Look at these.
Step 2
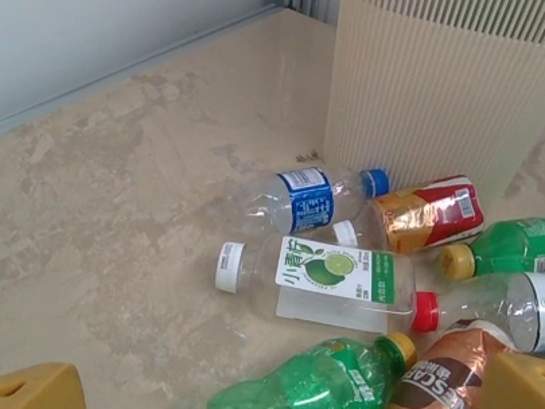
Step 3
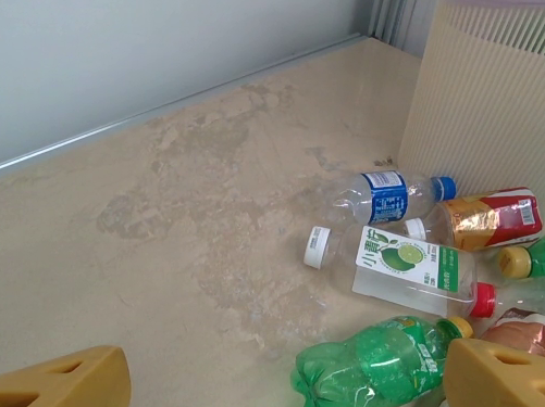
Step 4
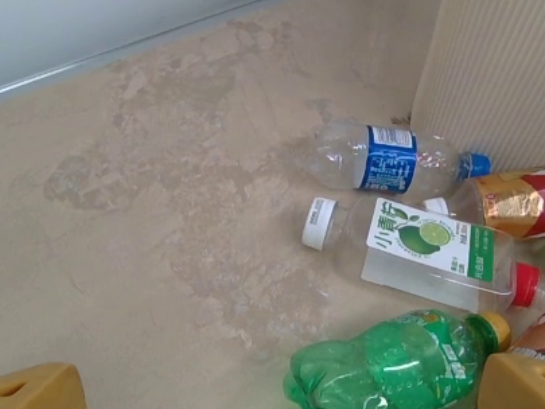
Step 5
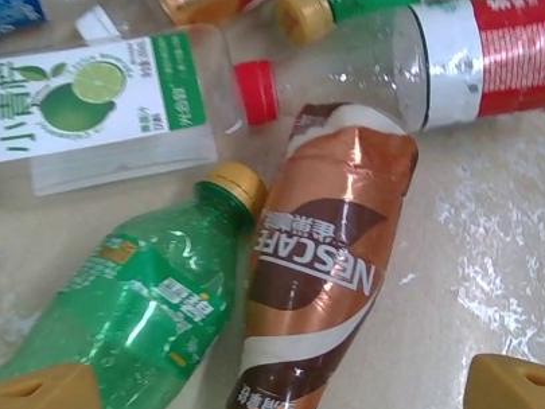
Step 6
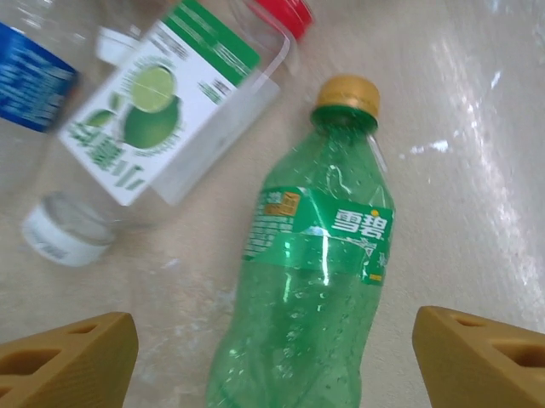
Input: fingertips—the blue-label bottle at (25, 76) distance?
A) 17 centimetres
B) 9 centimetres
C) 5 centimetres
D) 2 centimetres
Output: A) 17 centimetres
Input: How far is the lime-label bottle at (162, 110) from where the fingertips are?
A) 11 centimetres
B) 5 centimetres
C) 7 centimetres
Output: A) 11 centimetres
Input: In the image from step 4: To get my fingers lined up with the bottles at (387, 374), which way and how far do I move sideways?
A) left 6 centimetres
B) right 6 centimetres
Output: B) right 6 centimetres
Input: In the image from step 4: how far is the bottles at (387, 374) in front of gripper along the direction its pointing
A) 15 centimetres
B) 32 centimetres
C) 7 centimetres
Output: A) 15 centimetres
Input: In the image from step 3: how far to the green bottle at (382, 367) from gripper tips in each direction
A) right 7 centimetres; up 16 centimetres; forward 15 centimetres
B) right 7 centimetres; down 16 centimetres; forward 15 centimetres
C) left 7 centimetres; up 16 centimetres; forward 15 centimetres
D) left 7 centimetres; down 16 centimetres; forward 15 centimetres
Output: B) right 7 centimetres; down 16 centimetres; forward 15 centimetres
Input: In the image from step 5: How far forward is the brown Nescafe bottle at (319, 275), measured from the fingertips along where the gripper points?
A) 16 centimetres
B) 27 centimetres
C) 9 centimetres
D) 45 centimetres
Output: C) 9 centimetres
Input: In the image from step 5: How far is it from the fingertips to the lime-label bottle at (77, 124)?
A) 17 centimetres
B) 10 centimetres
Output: A) 17 centimetres
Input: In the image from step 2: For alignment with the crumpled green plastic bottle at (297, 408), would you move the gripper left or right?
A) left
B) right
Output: B) right
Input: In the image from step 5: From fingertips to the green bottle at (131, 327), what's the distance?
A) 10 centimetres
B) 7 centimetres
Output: A) 10 centimetres
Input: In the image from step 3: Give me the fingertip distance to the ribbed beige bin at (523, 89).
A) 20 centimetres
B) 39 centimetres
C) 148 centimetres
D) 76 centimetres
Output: B) 39 centimetres
